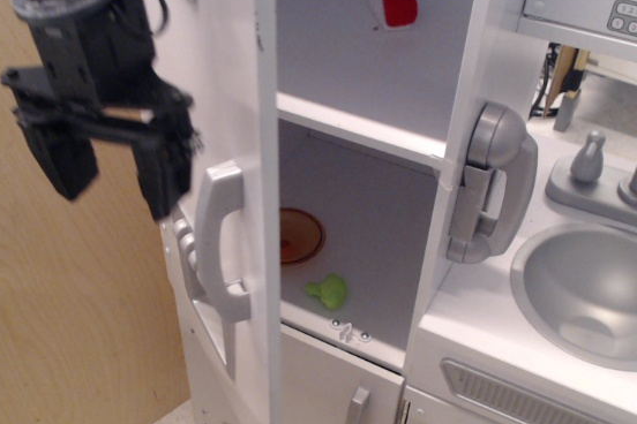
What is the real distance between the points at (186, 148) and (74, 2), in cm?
7.5
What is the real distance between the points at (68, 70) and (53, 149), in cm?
5.5
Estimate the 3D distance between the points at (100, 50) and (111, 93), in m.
0.021
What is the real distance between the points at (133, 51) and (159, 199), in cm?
6.8
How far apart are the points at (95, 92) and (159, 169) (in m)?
0.043
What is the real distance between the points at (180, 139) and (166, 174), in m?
0.018
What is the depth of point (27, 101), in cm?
33.5
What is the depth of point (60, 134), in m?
0.343
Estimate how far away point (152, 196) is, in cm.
33.3
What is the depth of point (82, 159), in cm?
36.6
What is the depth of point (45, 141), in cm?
33.7
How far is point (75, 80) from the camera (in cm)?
30.2
